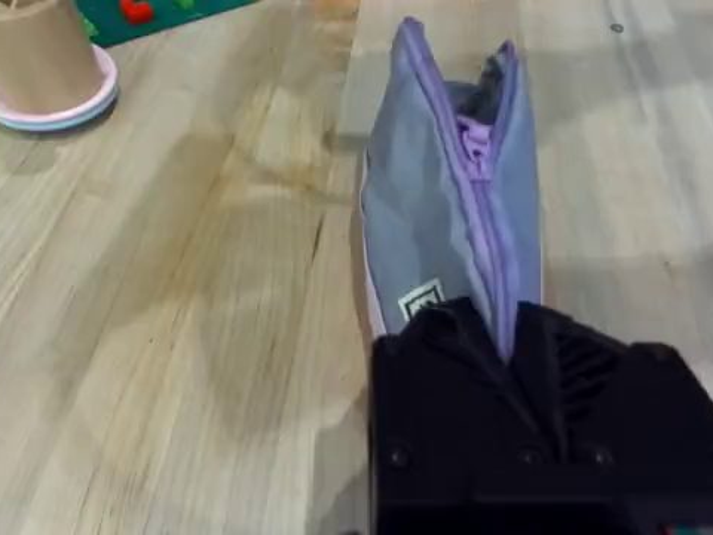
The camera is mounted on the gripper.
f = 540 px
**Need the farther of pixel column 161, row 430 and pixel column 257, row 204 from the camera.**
pixel column 257, row 204

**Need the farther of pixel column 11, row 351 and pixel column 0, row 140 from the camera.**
pixel column 0, row 140

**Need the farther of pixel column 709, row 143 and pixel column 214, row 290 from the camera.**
pixel column 709, row 143

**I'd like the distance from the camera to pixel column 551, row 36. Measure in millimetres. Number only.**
455

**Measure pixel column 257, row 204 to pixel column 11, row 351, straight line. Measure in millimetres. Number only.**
141

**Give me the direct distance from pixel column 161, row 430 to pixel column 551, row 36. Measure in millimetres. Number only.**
424

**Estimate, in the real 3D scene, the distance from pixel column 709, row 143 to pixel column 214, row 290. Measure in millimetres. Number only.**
370

